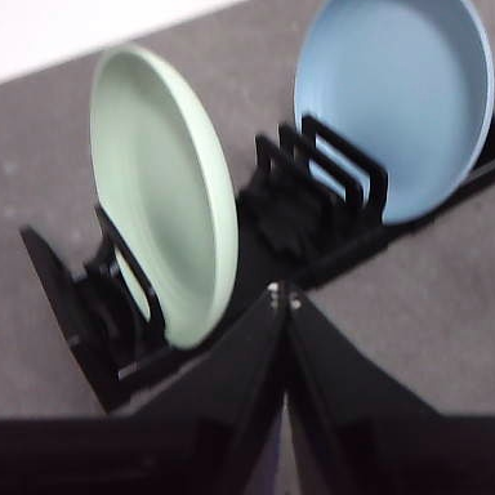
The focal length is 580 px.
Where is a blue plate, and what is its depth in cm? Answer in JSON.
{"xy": [396, 68], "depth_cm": 47.9}
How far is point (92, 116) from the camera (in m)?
0.440
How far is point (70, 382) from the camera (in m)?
0.409
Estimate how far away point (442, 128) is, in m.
0.448
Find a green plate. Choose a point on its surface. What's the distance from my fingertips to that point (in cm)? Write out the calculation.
Where the fingertips would meet: at (283, 304), depth: about 13.3 cm
Green plate: at (161, 172), depth: about 42.1 cm
Forward = object depth - fingertip depth = 42.1 - 13.3 = 28.8 cm
Right of the fingertips: about -8.8 cm
Down from the fingertips: about -3.7 cm
Distance = sqrt(forward^2 + right^2 + down^2) = sqrt(28.8^2 + (-8.8)^2 + (-3.7)^2) = 30.3 cm
